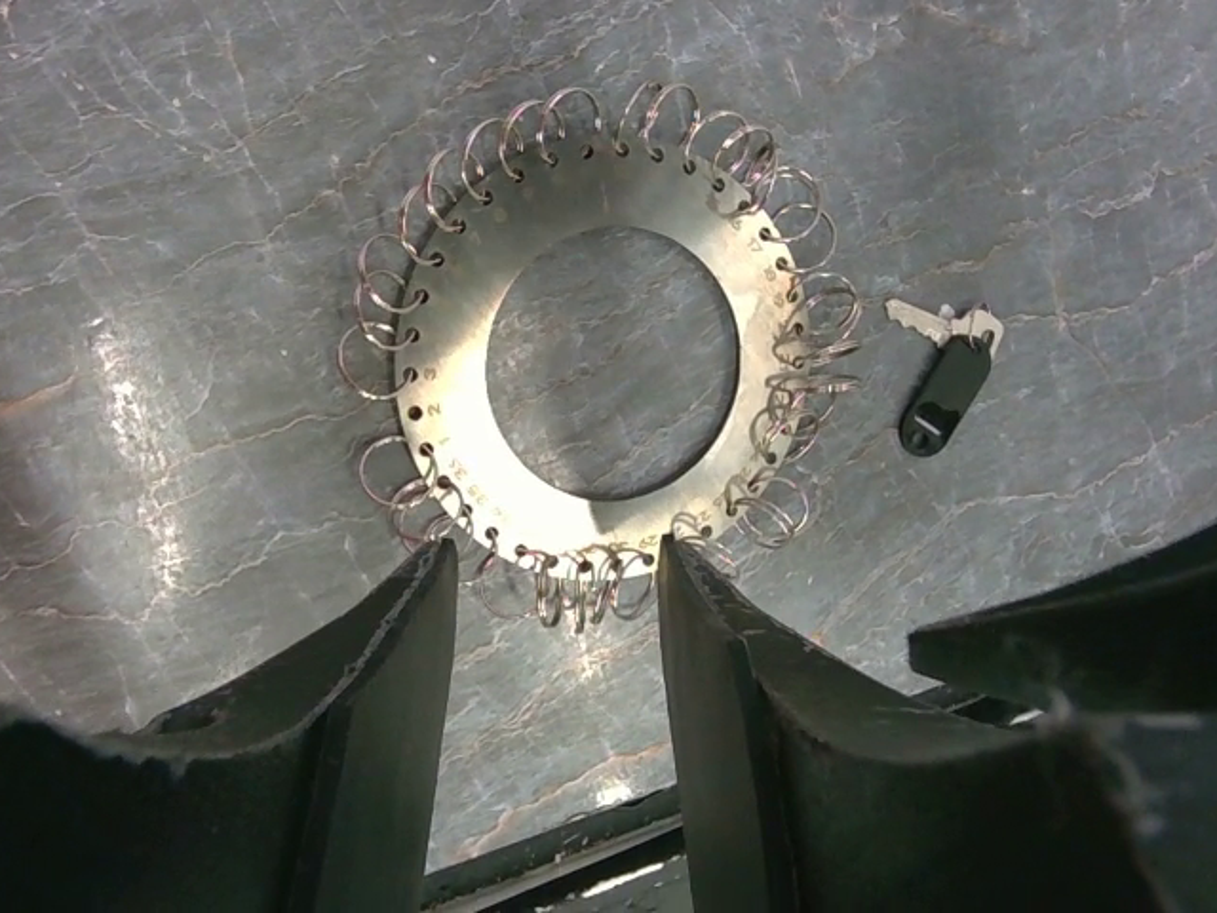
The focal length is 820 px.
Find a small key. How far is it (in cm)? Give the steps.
Position in the image: (965, 333)
Endpoints: (945, 318), (945, 444)
Span in the image = 444 − 318 = 126 px
Real span ≈ 4.6 cm
Depth = focal length × real span ÷ span in the image = 820 × 4.6 ÷ 126 = 29.9 cm
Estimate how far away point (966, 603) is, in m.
0.330
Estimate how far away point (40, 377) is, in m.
0.214
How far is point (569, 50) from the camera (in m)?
0.241
